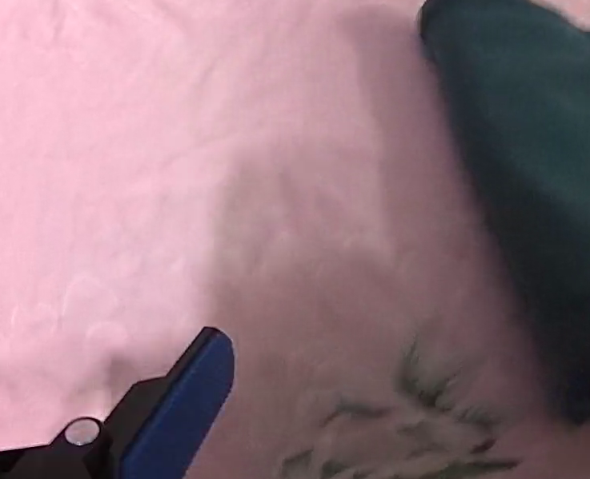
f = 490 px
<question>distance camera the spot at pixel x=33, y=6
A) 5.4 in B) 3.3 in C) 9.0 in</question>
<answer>C) 9.0 in</answer>
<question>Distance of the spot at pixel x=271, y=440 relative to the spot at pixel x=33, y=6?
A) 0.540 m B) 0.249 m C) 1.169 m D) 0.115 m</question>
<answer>B) 0.249 m</answer>
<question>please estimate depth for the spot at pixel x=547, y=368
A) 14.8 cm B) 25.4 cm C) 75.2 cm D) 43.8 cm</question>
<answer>A) 14.8 cm</answer>
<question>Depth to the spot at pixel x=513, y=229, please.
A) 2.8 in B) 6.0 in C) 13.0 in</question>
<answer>B) 6.0 in</answer>
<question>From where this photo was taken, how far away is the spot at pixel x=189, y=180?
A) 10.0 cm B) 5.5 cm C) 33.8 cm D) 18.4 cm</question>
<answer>D) 18.4 cm</answer>
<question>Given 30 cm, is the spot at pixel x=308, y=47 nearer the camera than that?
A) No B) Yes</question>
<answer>B) Yes</answer>
